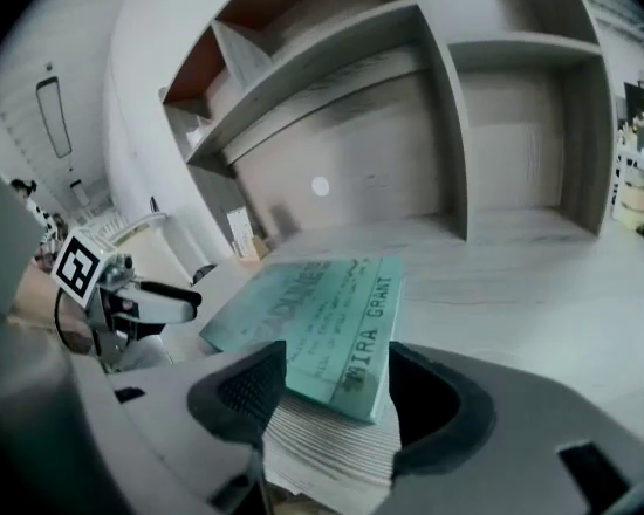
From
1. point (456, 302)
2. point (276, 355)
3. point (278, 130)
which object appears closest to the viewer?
point (276, 355)

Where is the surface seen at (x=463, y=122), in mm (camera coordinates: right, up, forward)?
(163, 162, 140)

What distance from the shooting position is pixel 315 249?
389mm

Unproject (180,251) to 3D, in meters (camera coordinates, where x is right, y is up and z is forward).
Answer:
(-1.176, 0.054, 1.277)

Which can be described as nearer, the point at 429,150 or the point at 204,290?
the point at 429,150

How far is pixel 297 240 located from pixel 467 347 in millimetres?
425

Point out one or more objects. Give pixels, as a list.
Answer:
- book (315, 307)

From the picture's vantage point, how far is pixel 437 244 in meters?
0.247

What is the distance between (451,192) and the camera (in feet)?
0.954

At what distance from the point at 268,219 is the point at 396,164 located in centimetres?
42.7

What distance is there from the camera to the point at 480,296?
0.484 feet

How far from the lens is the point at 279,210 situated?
53.4 cm

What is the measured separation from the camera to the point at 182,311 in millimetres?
181

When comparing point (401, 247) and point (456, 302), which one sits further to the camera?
point (401, 247)

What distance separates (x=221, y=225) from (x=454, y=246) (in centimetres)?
59.4

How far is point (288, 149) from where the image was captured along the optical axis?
0.399m

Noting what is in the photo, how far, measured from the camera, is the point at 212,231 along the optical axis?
81.6 cm

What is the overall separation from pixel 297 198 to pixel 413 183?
0.984 ft
